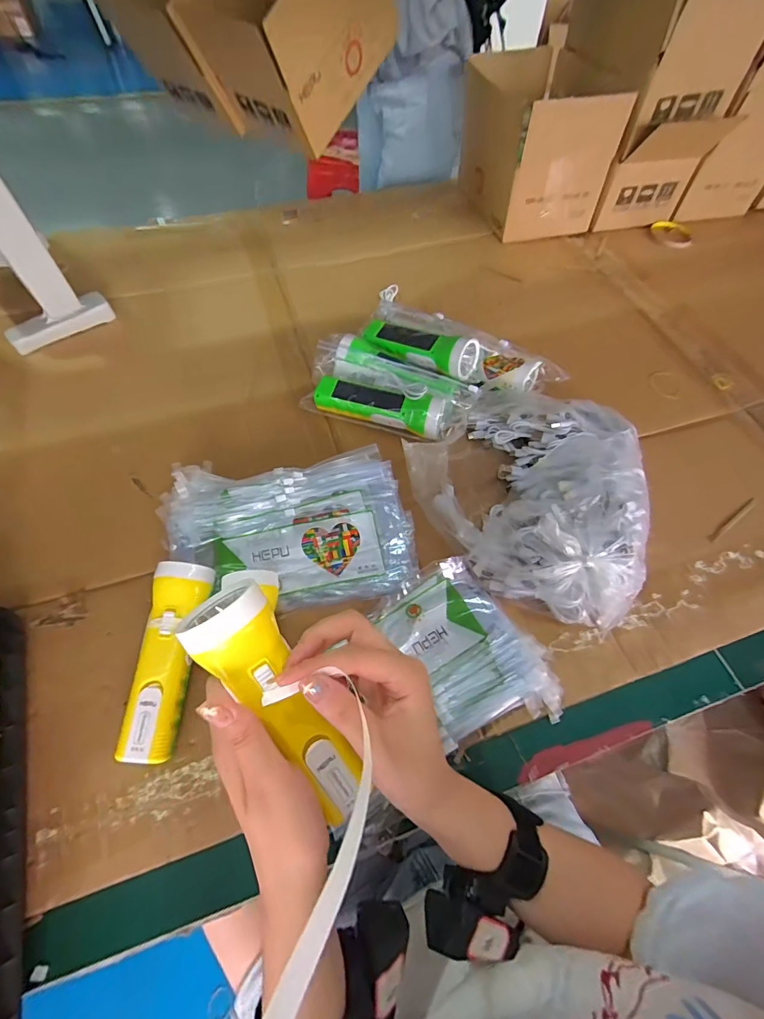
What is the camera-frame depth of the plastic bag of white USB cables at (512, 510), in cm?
48.9
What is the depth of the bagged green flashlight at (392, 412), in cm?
56.3
